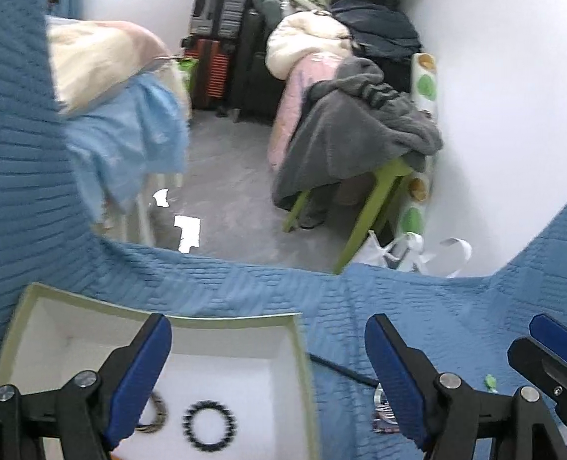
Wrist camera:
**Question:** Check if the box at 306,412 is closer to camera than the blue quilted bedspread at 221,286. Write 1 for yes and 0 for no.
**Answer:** 1

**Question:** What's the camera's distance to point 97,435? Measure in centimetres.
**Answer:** 4.8

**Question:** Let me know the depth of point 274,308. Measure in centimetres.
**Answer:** 37.6

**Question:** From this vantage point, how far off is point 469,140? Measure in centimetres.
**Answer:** 77.7

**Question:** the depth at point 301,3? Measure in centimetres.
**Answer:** 110.2

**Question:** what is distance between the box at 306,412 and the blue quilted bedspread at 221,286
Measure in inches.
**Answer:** 8.3

